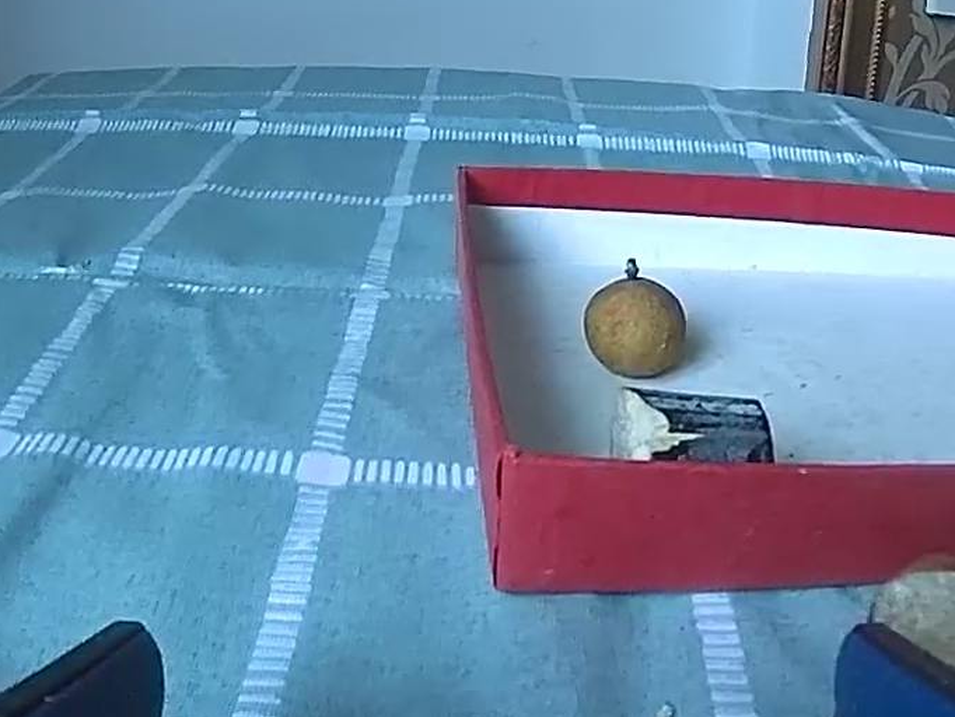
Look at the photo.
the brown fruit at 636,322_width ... 31 mm.
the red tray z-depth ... 319 mm.
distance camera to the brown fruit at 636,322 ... 287 mm.
